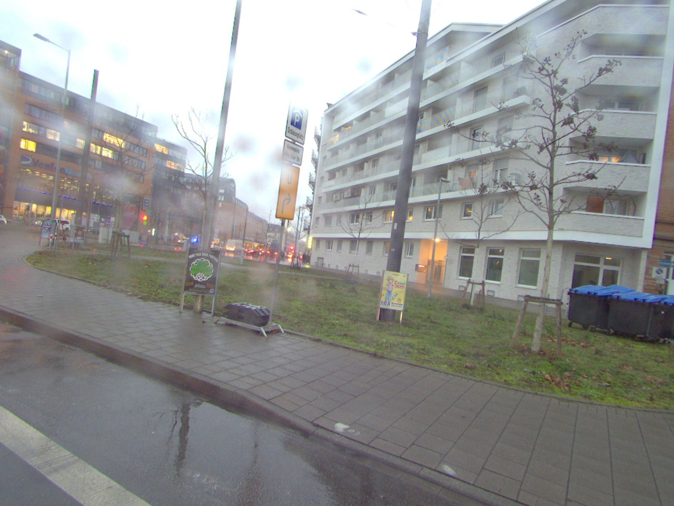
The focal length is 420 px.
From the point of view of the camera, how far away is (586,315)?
1407cm

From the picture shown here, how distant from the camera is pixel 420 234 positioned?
119 feet

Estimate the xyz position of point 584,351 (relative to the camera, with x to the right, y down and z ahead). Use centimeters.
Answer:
(574, 219, 976)

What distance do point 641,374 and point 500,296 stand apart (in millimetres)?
21419

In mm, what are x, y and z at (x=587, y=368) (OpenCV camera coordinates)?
(4216, 1878, 7078)

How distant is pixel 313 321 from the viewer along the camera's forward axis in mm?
8890

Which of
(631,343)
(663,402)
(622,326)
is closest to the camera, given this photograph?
(663,402)

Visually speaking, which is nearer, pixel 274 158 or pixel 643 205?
pixel 274 158

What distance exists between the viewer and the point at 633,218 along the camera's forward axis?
23.2m

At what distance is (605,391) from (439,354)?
248 cm

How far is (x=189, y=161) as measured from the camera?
1227 centimetres

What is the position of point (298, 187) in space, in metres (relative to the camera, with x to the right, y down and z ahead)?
(-0.68, -1.10, 7.26)

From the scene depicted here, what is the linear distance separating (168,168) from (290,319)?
22.1 feet

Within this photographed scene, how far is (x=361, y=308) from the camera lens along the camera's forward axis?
12305mm

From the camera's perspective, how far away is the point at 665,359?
9.86 metres

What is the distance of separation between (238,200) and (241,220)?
35cm

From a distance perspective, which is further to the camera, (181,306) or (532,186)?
(181,306)

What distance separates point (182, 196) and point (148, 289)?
34.7 meters

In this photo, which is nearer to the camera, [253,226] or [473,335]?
[253,226]

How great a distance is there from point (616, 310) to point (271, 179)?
1224cm

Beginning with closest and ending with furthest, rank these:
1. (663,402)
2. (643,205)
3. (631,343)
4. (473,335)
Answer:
(663,402), (473,335), (631,343), (643,205)

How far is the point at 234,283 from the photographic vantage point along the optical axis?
49.0 ft

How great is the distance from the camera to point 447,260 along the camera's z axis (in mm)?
33240
